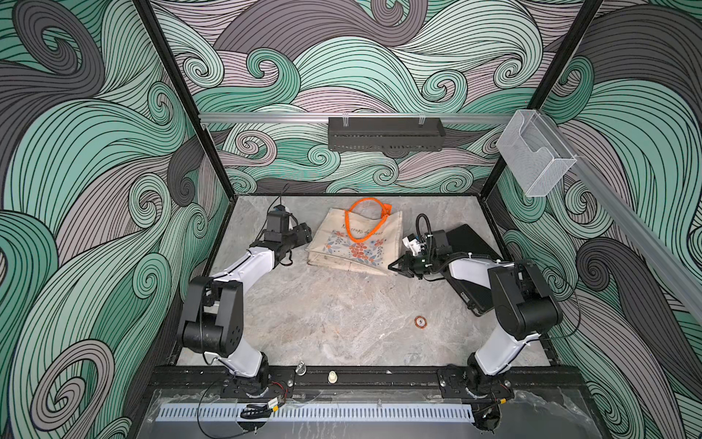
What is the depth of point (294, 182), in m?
1.244
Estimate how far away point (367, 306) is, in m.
0.903
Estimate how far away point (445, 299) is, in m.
0.916
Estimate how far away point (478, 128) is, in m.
1.027
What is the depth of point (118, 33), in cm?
65.9
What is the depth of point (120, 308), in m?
0.670
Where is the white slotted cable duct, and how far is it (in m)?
(272, 412), 0.708 m
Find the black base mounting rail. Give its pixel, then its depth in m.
(290, 379), 0.755 m
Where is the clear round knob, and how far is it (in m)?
(301, 370), 0.752 m
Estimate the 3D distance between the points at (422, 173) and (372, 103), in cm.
41.8
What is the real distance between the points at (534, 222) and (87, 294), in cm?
131.3
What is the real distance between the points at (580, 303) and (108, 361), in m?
1.259
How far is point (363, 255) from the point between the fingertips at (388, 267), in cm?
10.4
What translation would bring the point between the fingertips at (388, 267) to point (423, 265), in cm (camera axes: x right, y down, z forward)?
9.1, -2.9, -10.7
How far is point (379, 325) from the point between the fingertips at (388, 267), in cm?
19.0
